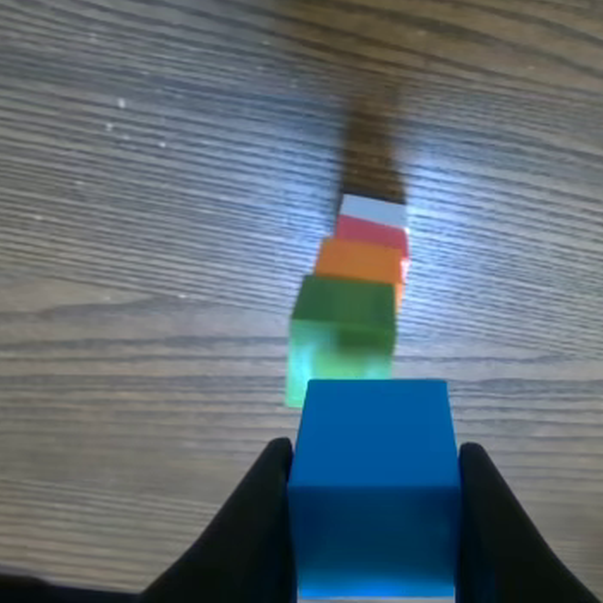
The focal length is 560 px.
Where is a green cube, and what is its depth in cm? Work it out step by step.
Location: (344, 311)
Endpoints: (289, 340), (394, 346)
Size in the image = sqrt((394 - 289)^2 + (346 - 340)^2) = 105 px
Real size: about 2.7 cm
Depth = focal length * real size / size in the image = 560 * 2.7 / 105 = 14.4 cm
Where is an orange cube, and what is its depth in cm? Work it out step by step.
Location: (353, 260)
Endpoints: (318, 259), (402, 280)
Size in the image = sqrt((402 - 318)^2 + (280 - 259)^2) = 87 px
Real size: about 2.5 cm
Depth = focal length * real size / size in the image = 560 * 2.5 / 87 = 16.1 cm
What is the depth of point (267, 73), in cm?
20.5
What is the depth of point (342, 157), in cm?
21.9
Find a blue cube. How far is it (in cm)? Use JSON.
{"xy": [375, 476], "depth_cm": 8.5}
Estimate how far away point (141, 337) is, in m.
0.255
